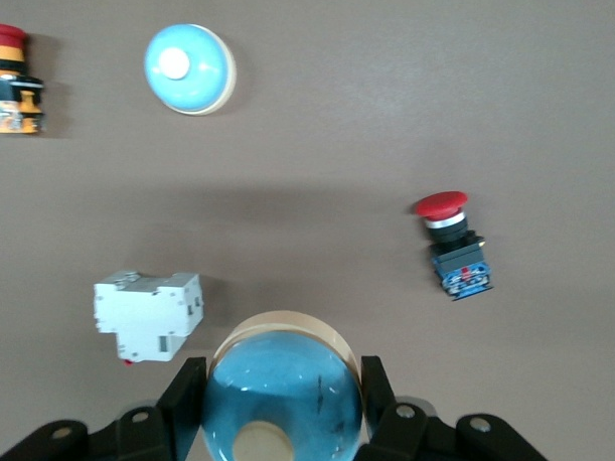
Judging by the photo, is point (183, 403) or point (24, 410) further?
point (24, 410)

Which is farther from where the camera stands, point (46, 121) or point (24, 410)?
point (24, 410)

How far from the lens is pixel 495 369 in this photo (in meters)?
0.340

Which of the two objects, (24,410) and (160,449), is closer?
(160,449)

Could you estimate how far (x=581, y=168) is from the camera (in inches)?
11.74

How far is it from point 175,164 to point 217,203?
0.153 feet

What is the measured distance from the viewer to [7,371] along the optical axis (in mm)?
374

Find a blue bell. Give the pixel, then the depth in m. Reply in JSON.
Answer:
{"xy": [283, 395], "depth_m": 0.127}

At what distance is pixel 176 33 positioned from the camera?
0.266 metres

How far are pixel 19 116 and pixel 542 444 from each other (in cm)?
52.1

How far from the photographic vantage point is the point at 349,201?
1.037 feet

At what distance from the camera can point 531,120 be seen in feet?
0.962

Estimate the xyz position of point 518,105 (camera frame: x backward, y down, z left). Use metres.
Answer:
(-0.292, -0.095, -0.159)

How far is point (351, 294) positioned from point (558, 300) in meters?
0.172

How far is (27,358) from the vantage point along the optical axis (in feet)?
1.211

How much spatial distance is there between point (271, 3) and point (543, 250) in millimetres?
287

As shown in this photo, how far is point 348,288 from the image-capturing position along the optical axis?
0.332m

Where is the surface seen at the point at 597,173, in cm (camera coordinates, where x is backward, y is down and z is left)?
(-29.8, -4.4, -22.4)
